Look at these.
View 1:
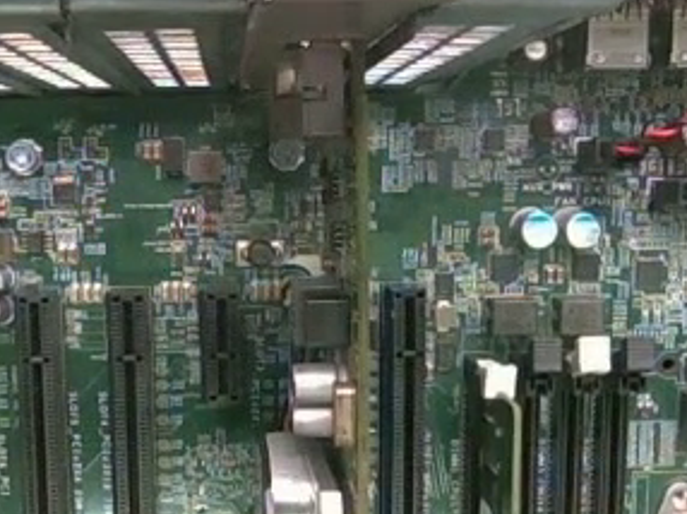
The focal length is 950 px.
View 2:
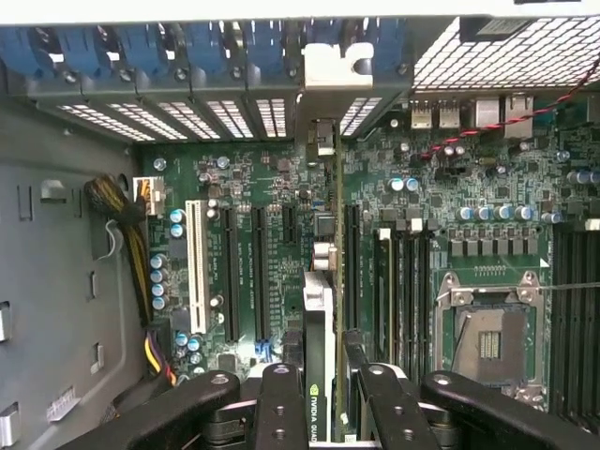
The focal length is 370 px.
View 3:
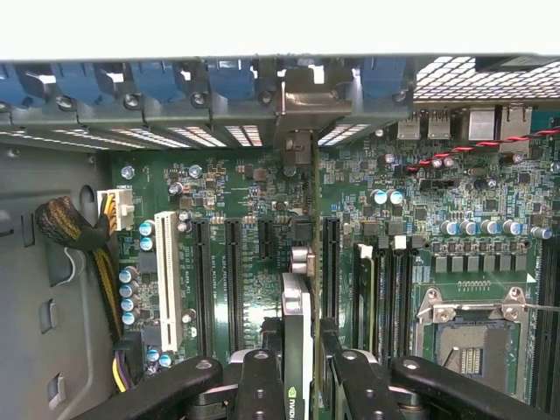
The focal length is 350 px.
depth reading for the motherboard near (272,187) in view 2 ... 25 centimeters
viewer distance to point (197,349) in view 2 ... 24 centimeters
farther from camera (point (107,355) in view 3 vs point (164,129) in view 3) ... point (107,355) in view 3
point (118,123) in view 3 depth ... 11 centimeters
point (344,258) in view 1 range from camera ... 22 centimeters
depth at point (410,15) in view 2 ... 10 centimeters
